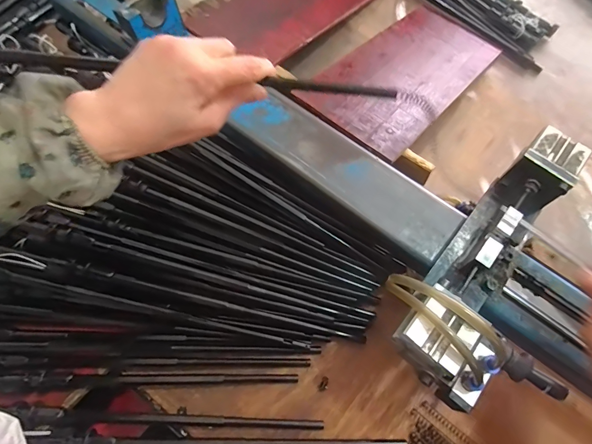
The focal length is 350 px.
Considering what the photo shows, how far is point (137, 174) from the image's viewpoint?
45.6 cm

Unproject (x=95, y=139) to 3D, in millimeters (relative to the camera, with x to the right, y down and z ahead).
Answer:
(-136, -56, 256)

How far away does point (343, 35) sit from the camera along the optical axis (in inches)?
24.66

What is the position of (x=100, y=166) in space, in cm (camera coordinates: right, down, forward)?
(-13.6, -3.8, 26.2)

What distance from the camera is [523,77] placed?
1.909 ft

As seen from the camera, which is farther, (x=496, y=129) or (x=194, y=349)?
(x=496, y=129)

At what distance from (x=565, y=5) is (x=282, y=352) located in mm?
785

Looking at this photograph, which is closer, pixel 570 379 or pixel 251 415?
pixel 570 379

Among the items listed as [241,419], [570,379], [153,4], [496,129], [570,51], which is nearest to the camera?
[570,379]

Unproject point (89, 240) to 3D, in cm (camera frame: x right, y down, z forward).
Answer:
(-22.4, 2.1, 41.0)

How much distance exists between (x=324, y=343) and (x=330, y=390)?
0.053m

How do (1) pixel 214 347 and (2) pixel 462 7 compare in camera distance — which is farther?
(2) pixel 462 7

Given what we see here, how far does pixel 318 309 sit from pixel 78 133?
306 millimetres

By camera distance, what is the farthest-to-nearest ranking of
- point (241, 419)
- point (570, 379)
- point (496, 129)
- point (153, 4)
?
1. point (496, 129)
2. point (153, 4)
3. point (241, 419)
4. point (570, 379)

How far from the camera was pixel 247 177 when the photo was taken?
1.555ft

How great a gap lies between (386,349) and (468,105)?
40.7 cm

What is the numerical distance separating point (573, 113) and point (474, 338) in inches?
19.87

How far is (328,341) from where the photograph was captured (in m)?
0.425

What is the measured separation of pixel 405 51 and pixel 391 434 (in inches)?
21.41

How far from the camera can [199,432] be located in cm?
39.8

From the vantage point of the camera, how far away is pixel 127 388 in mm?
418

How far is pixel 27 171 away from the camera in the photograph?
0.764 feet

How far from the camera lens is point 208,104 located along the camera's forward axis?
0.273 m
